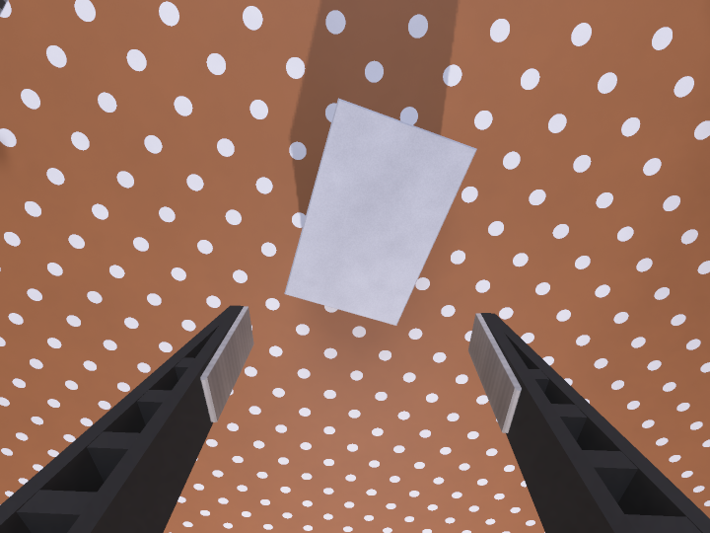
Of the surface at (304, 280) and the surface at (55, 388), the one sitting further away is the surface at (55, 388).
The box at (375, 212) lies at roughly 19.5 centimeters from the camera.
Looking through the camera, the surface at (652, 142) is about 26.2 centimeters away.
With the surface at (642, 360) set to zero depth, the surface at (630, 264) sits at -4.6 centimeters.
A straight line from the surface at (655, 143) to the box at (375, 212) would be 24.1 centimeters long.
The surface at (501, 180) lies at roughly 27.5 centimeters from the camera.
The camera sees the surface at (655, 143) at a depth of 26.2 centimeters.
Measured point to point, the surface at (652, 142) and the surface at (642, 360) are 22.5 centimeters apart.
